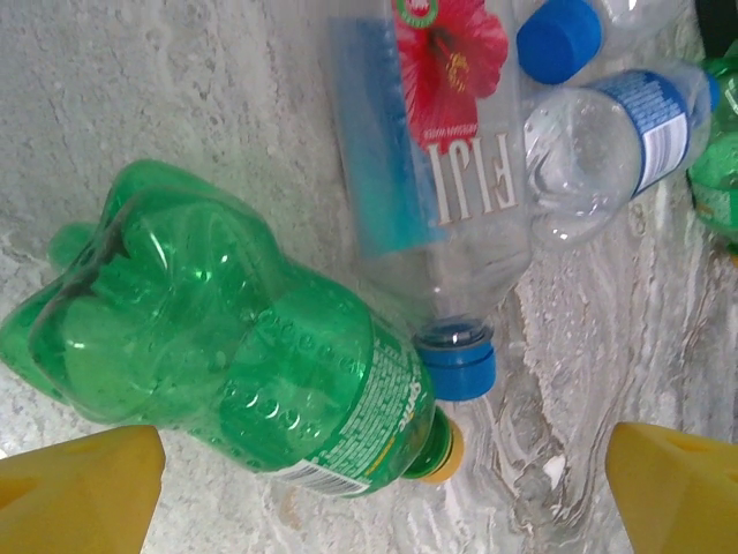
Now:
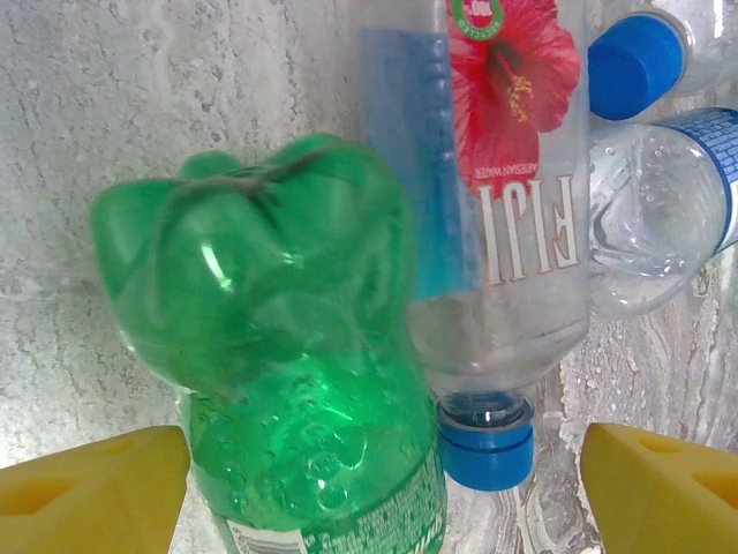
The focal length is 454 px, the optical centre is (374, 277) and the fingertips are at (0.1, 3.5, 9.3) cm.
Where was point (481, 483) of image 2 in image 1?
[454, 394]
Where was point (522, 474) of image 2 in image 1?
[488, 385]
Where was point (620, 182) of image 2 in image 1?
[554, 138]
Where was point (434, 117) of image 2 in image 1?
[389, 91]
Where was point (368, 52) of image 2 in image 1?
[335, 40]
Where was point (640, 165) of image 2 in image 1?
[570, 122]
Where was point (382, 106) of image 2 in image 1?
[349, 85]
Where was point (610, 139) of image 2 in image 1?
[544, 102]
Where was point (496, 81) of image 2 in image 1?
[436, 59]
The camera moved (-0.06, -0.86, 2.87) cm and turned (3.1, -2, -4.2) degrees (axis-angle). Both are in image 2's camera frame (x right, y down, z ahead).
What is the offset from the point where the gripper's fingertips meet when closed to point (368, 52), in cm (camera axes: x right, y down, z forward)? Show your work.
Match in image 1: (335, 40)
Lens distortion: small
With the camera's turn undone = (335, 40) rotated by (-3.1, 2, 4.2) degrees = (368, 69)
Shift in y = 69 - 52 = 17 px
Pixels from centre = 69 - 277 = -208 px
Depth = (focal length * move down - pixels from centre * move ahead) / shift = (454 * (-0.86) - (-208) * 2.87) / 17 = (-390.44 - (-596.96)) / 17 = 206.52 / 17 = 12.1 cm
Right of the camera = (x - centre x) * depth / focal length = (368 - 374) * 12.1 / 454 = -0.2 cm
Down from the camera = (y - centre y) * depth / focal length = (52 - 277) * 12.1 / 454 = -6.0 cm
Offset = (right, down, depth) - fingertips = (-0.2, -6.0, 12.1) - (0.1, 3.5, 9.3) = (-0.3, -9.5, 2.8) cm
Between the fingers? no
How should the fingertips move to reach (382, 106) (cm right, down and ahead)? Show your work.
Match in image 1: (349, 85)
Lens distortion: small
With the camera's turn undone = (349, 85) rotated by (-3.1, 2, 4.2) degrees = (378, 113)
Shift in y = 113 - 106 = 7 px, too small to triangulate
Estimated depth: about 12.2 cm
Right of the camera = (x - centre x) * depth / focal length = (382 - 374) * 12.2 / 454 = 0.2 cm
Down from the camera = (y - centre y) * depth / focal length = (106 - 277) * 12.2 / 454 = -4.6 cm
Offset = (right, down, depth) - fingertips = (0.2, -4.6, 12.2) - (0.1, 3.5, 9.3) = (0.1, -8.1, 2.9) cm
Between the fingers? no
